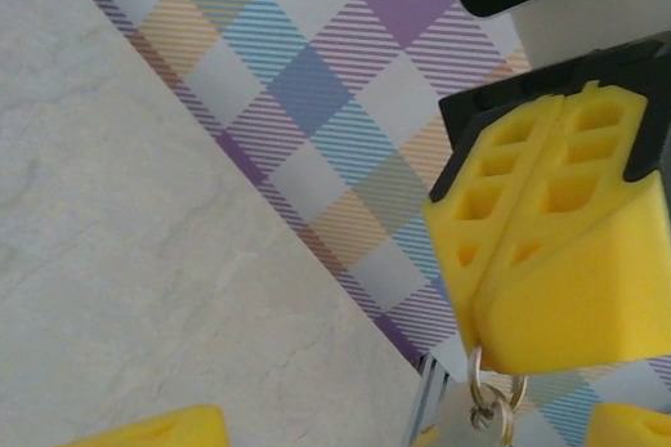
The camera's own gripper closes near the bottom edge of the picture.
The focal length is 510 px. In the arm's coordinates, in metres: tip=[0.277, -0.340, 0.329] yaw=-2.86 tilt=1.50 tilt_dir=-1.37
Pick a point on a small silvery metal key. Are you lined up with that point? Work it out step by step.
Small silvery metal key: at (473, 438)
Spot straight below the gripper: (406, 431)
Offset right in the picture ~ 0.002 m
Offset up in the picture ~ -0.007 m
Picture right, in the arm's axes = (cos(yaw), sin(yaw)) = (cos(-2.86), sin(-2.86)) = (-0.961, -0.278)
Picture up, in the arm's axes = (-sin(yaw), cos(yaw)) = (0.278, -0.961)
Move = offset right * picture right + offset up * picture up = 0.002 * (-0.961, -0.278) + (-0.007) * (0.278, -0.961) = (-0.004, 0.006) m
Goal = tip + move = (0.277, -0.340) + (-0.004, 0.006) = (0.273, -0.334) m
Length of the move = sqrt((-0.004)**2 + 0.006**2) = 0.007 m
Lined up (within 0.02 m)? 0.007 < 0.02, so yes
